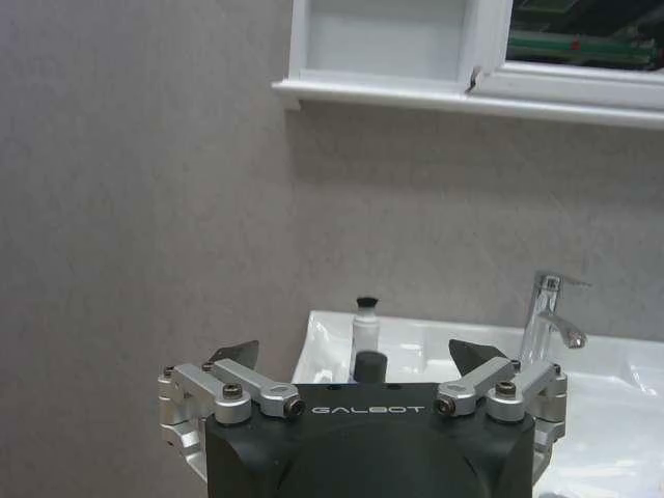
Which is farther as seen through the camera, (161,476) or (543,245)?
(161,476)

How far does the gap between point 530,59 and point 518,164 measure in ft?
0.56

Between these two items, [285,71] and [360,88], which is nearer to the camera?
[360,88]

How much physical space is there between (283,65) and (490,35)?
1.126ft

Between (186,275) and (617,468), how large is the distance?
2.596ft

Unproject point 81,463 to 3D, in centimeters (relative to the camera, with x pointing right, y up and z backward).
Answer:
(-52.9, -43.5, -83.9)

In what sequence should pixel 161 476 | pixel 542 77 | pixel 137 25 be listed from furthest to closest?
pixel 161 476 → pixel 137 25 → pixel 542 77

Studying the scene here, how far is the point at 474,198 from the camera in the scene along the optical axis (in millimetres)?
734

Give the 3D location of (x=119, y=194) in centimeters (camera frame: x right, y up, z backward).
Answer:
(-40.1, 11.2, -75.3)

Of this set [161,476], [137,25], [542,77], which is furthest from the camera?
[161,476]

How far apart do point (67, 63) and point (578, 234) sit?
974mm

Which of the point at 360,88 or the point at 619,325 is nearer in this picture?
the point at 360,88

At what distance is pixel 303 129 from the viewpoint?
2.391ft

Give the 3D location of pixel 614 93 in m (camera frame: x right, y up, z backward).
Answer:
(0.417, 0.240, -0.600)

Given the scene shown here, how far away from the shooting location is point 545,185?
727mm

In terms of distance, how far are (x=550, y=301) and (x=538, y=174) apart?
0.23 meters

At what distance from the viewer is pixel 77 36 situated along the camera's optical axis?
715 mm

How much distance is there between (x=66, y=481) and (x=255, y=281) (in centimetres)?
60.1

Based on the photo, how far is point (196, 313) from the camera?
78.3 centimetres

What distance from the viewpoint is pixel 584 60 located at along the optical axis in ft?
2.09

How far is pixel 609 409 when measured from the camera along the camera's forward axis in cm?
65.5

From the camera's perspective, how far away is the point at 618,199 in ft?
2.38

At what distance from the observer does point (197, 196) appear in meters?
0.75
